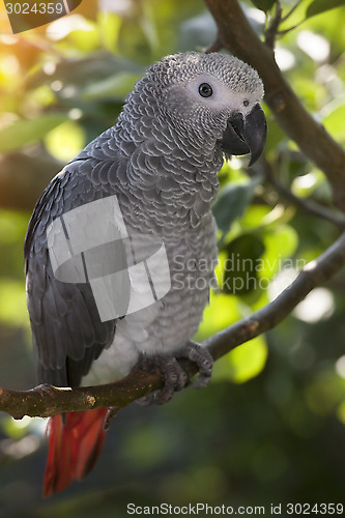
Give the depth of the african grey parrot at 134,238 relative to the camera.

The african grey parrot at 134,238 sits about 54.0 cm away.

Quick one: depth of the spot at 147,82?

I'd say 53.9 cm.

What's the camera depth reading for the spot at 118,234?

The camera is 53.6 cm from the spot at 118,234.

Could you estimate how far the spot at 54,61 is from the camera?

Roughly 63.1 cm.

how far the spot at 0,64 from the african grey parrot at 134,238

Roughly 19.6 cm in a straight line.

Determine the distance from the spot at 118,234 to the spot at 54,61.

The distance is about 17.2 cm.

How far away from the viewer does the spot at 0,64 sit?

Roughly 63.8 cm.

